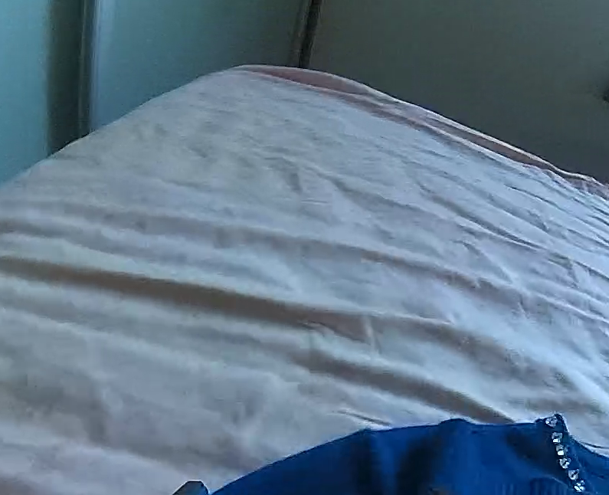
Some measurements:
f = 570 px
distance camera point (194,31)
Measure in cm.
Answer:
Approx. 93.3cm
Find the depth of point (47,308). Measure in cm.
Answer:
Approx. 22.4cm
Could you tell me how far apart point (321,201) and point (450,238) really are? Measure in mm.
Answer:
Approx. 83mm
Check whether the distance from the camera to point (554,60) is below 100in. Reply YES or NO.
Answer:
YES
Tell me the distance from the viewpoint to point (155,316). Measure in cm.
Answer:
Approx. 23.2cm
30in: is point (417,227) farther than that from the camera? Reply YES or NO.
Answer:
NO
